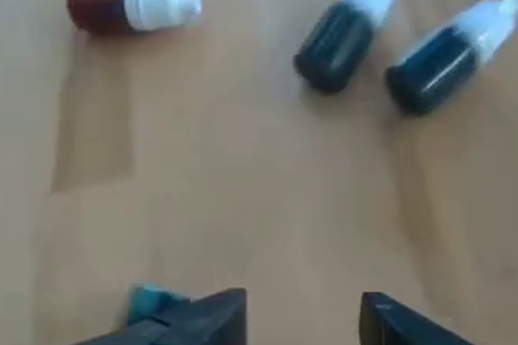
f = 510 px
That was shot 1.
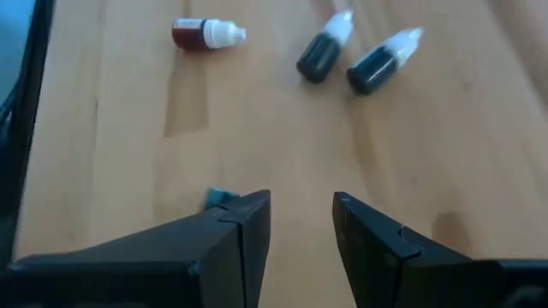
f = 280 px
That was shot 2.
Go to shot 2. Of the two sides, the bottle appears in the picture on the right.
